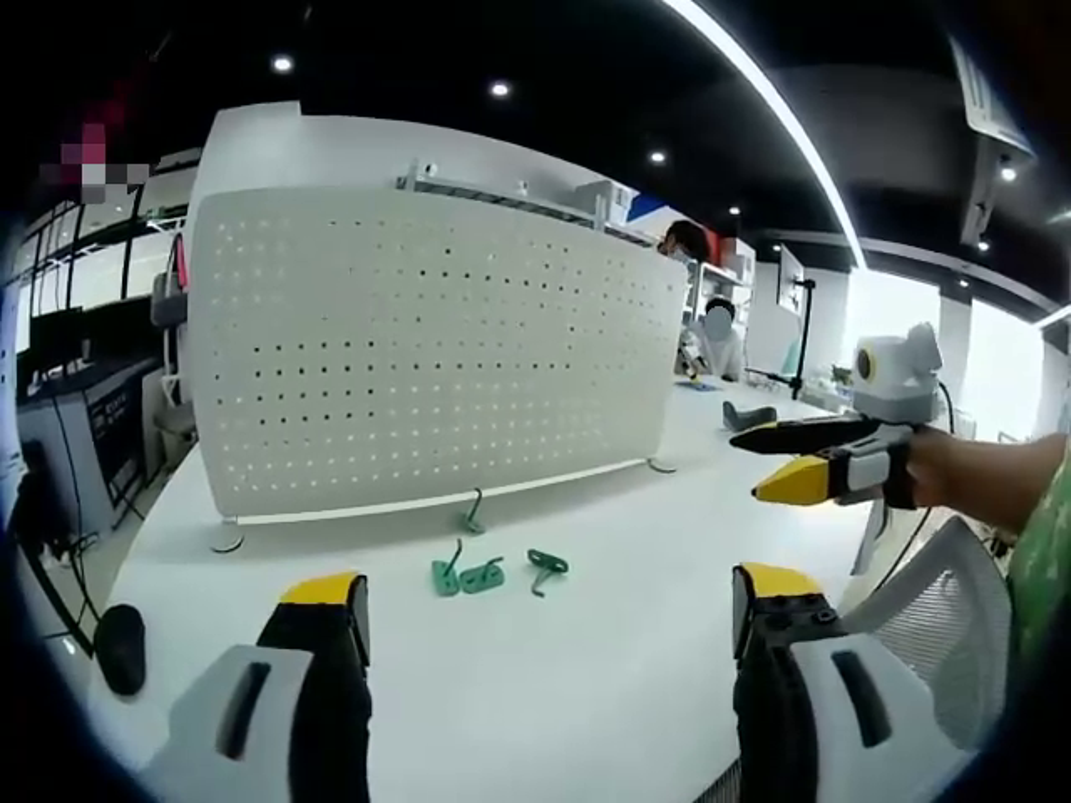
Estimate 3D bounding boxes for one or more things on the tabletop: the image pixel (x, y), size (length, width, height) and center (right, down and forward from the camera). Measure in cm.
- green hook: [445, 581], [3.4, 2.6, 1.5], [-8.5, 16.5, 30.1] cm

